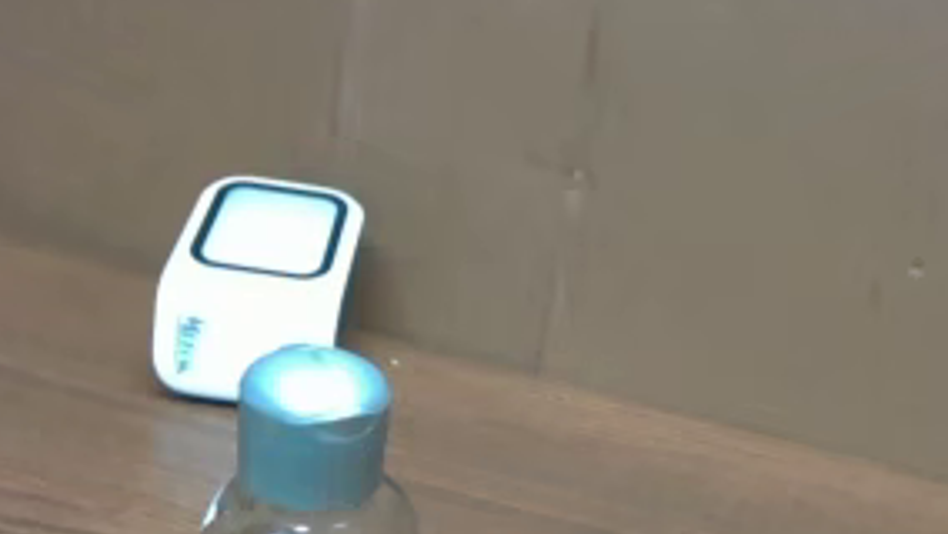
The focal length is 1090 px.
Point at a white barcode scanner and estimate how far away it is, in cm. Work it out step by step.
Position in the image: (258, 268)
Opposite edges: (163, 268), (338, 311)
Span in pixels = √((338 - 163)² + (311 - 268)²) = 180 px
Actual span ≈ 9.0 cm
Distance from the camera = focal length · actual span / span in pixels = 1090 · 9.0 / 180 = 54.5 cm
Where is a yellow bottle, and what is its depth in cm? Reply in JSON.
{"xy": [312, 532], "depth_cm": 22.3}
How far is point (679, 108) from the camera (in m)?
0.584
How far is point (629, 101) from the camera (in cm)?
58.9
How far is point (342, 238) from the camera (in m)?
0.581
